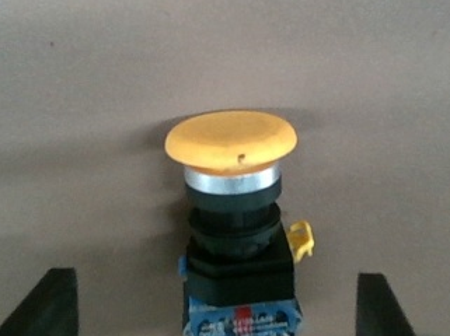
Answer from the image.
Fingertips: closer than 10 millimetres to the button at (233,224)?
no
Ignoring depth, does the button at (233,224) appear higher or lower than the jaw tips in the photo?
higher
